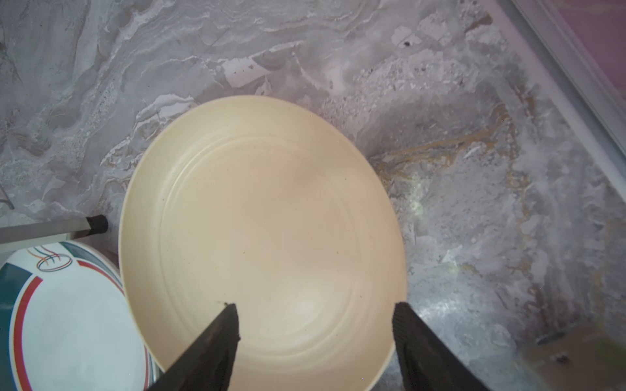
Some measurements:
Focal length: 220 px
The range from the camera to the point at 70,325 is 8.7 inches.
The depth of the teal-rimmed plate @ 67,321 is 8.7 inches.
Of the point at 421,40 and the point at 221,227, nearest the camera position is the point at 421,40.
Seen from the camera, of the plain cream plate @ 263,209 and the point at 412,234 the further one is the plain cream plate @ 263,209.
In camera coordinates, the point at 335,215 has a depth of 5.9 inches.
Measured from the camera, the point at 575,370 is 4.1 inches away.
